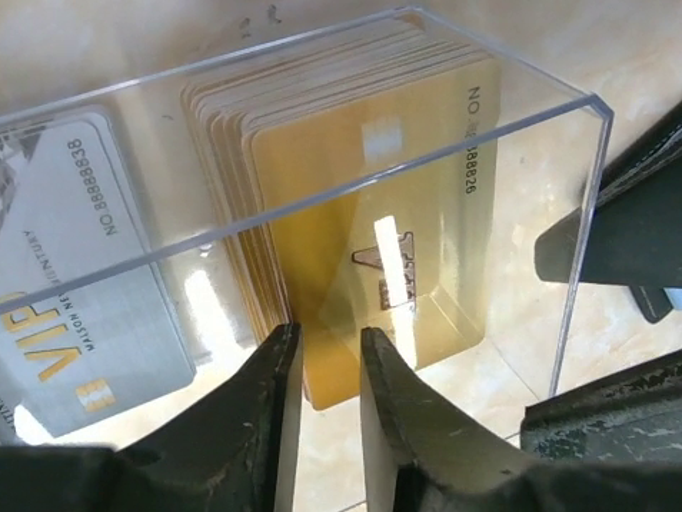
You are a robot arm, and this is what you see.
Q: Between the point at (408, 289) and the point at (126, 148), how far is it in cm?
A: ~7.2 centimeters
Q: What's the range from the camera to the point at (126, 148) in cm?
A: ~13.8 centimeters
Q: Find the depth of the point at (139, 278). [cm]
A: ~15.5 centimeters
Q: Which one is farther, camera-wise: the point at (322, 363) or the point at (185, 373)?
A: the point at (185, 373)
